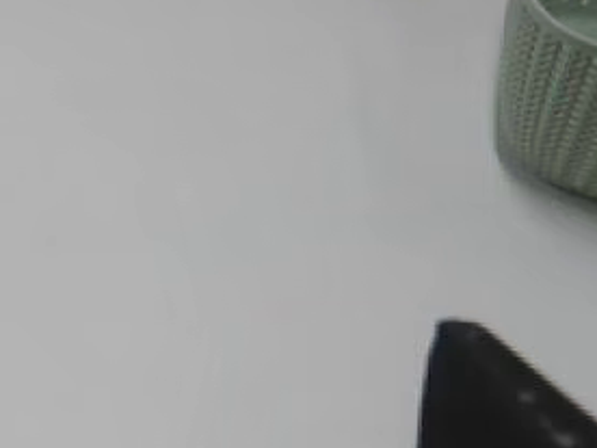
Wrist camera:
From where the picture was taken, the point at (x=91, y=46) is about 48 cm away.
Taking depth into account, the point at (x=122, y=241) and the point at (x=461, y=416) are 31 cm apart.
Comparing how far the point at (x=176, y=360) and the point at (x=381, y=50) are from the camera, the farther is the point at (x=381, y=50).
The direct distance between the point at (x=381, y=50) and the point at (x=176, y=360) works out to 20 cm.
